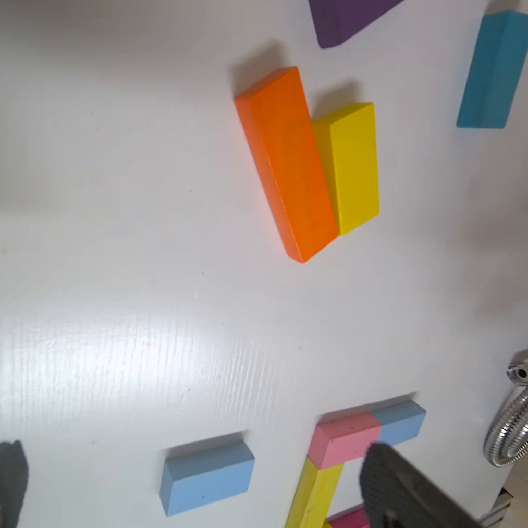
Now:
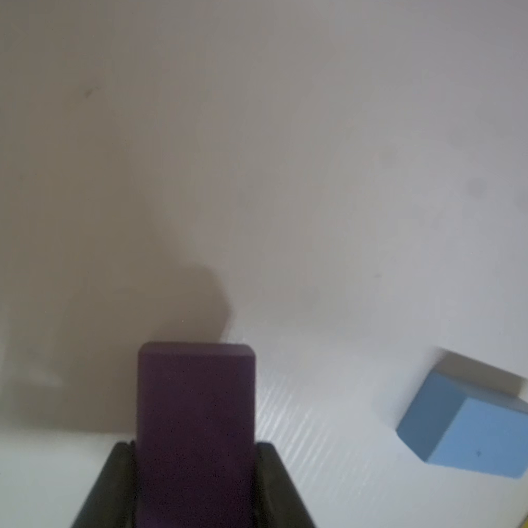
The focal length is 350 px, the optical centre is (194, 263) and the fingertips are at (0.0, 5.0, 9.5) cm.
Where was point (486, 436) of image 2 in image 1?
[203, 487]
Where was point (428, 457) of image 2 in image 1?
[168, 513]
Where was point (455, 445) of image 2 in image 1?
[182, 501]
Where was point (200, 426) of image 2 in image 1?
out of view
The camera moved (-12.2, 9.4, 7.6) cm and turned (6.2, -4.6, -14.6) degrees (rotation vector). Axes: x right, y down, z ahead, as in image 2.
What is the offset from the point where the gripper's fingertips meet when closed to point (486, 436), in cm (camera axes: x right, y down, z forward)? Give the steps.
Same point in image 1: (203, 487)
Lens distortion: small
Without the rotation = (203, 487) rotated by (-6.2, 4.6, 14.6) degrees = (166, 542)
Parallax in x = 166 - 486 = -320 px
Pixels from centre = 166 - 194 = -28 px
Depth = (focal length · move right - pixels from centre · move ahead) / parallax = (350 · (-12.2) - (-28) · 7.6) / (-320) = (-4270 - (-212.8)) / (-320) = -4057.2 / (-320) = 12.7 cm
Right of the camera ≈ 10.6 cm
Down from the camera ≈ 5.9 cm
Offset = (right, down, depth) - fingertips = (10.6, 5.9, 12.7) - (0.0, 5.0, 9.5) = (10.6, 0.9, 3.2) cm
Between the fingers? no
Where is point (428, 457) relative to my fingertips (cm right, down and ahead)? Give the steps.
Same point in image 1: (168, 513)
Lens distortion: small
Without the rotation = (168, 513) rotated by (-6.2, 4.6, 14.6) degrees = (123, 559)
Parallax in x = 123 - 428 = -305 px
Pixels from centre = 123 - 194 = -71 px
Depth = (focal length · move right - pixels from centre · move ahead) / parallax = (350 · (-12.2) - (-71) · 7.6) / (-305) = (-4270 - (-539.6)) / (-305) = -3730.4 / (-305) = 12.2 cm
Right of the camera ≈ 8.2 cm
Down from the camera ≈ 6.4 cm
Offset = (right, down, depth) - fingertips = (8.2, 6.4, 12.2) - (0.0, 5.0, 9.5) = (8.2, 1.4, 2.7) cm
Between the fingers? no
